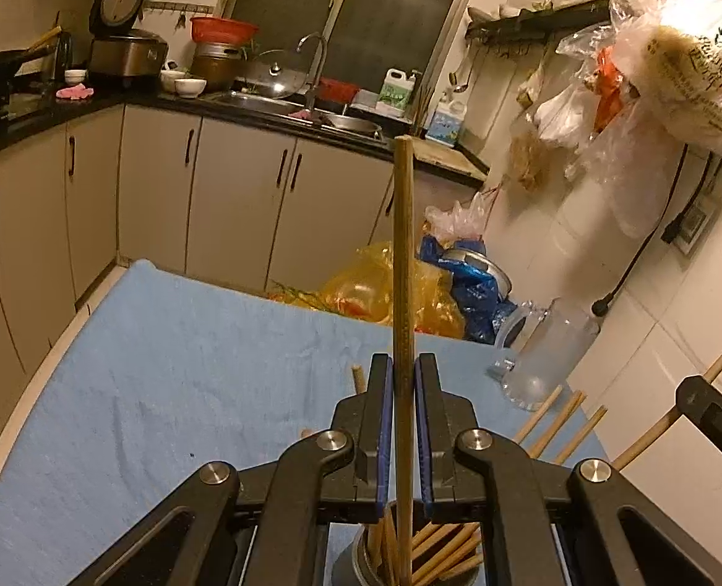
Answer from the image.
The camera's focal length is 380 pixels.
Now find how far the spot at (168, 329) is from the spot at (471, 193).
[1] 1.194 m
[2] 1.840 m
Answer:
[1]
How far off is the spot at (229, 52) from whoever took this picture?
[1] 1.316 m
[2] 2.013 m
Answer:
[1]
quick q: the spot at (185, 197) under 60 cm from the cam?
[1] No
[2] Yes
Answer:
[1]
